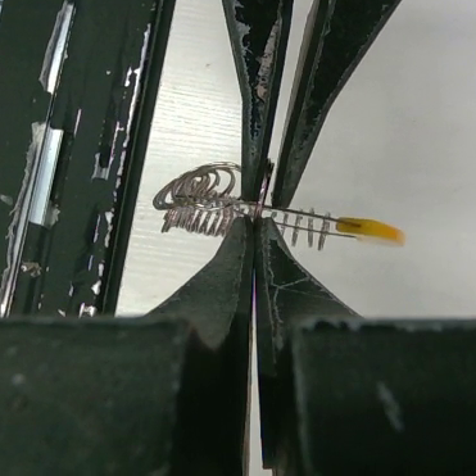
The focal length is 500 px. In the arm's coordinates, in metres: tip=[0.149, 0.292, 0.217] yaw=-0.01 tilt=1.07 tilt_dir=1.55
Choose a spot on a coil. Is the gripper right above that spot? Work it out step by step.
Coil: pixel (203, 208)
Going straight down, the gripper lands at: (248, 246)
Error right in the picture ≈ -0.017 m
Error up in the picture ≈ 0.007 m
Picture right, in the arm's axes = (cos(yaw), sin(yaw)) = (cos(-0.01), sin(-0.01)) = (1.000, -0.010)
Picture up, in the arm's axes = (-sin(yaw), cos(yaw)) = (0.010, 1.000)
Move = error right × picture right + error up × picture up = -0.017 × (1.000, -0.010) + 0.007 × (0.010, 1.000) = (-0.017, 0.007) m
New position = tip + move = (0.149, 0.292) + (-0.017, 0.007) = (0.132, 0.299) m
Length of the move = √((-0.017)² + 0.007²) = 0.018 m
Lined up (within 0.02 m)? 0.018 < 0.02, so yes
